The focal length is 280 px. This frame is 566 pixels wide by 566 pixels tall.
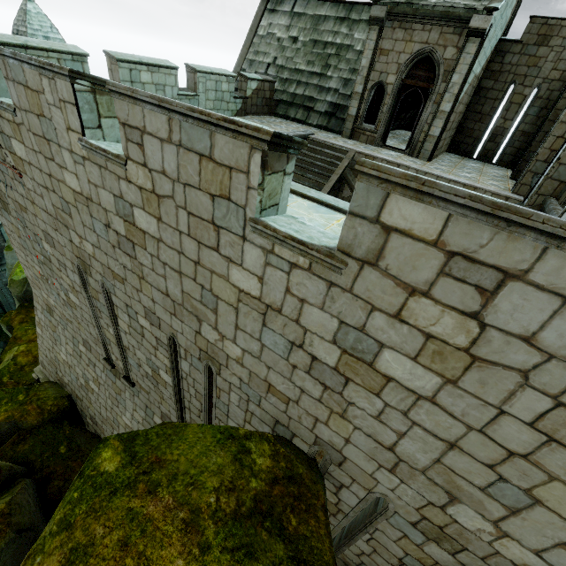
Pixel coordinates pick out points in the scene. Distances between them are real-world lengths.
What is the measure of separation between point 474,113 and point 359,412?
58.0ft

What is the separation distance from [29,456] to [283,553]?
1164 centimetres

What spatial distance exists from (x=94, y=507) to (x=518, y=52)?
2053 cm

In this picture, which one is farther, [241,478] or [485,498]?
[241,478]

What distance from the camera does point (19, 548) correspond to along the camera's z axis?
287 inches

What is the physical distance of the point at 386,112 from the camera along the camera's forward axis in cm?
1266

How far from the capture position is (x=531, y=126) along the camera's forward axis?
13641 mm

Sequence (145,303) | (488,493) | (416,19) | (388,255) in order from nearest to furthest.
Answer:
1. (388,255)
2. (488,493)
3. (145,303)
4. (416,19)

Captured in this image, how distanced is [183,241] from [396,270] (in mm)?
2764

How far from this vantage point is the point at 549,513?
8.16ft

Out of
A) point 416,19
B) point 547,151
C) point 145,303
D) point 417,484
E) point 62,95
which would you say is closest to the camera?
point 417,484

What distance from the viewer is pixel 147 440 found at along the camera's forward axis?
11.1ft

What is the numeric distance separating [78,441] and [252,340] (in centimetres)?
1087

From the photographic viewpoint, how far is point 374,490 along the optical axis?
383 cm

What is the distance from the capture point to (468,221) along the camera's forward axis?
1904 mm

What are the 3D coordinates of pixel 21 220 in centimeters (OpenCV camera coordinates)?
(-694, -166, 752)

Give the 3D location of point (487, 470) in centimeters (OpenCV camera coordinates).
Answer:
(193, 176, 267)

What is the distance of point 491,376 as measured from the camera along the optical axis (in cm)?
226

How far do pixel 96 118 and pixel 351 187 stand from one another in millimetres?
9927

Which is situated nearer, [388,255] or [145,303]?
[388,255]

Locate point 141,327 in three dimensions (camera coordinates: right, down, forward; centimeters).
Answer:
(-303, 95, 605)

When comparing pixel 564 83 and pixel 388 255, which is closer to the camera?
pixel 388 255

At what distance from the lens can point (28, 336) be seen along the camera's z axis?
15.6 metres
